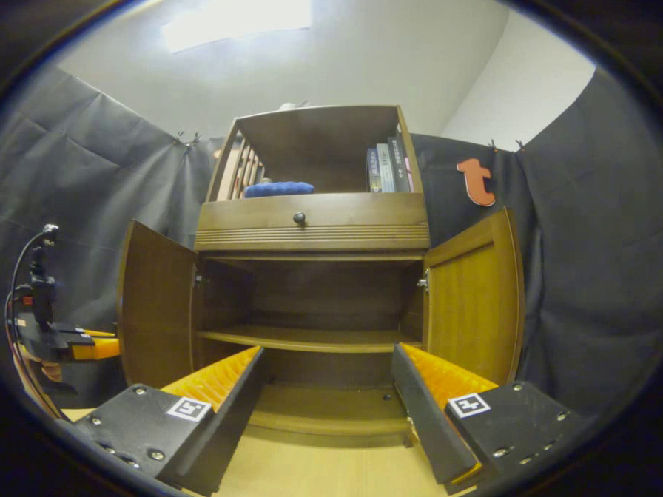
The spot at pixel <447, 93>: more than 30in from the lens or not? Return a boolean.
True

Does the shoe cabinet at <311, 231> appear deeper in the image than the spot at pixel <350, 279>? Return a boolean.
False

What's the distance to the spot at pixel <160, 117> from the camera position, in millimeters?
1927mm

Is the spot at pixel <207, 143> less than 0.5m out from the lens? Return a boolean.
False

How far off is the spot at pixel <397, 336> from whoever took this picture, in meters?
0.585m

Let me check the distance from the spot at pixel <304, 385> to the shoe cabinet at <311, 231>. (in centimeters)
70.1cm

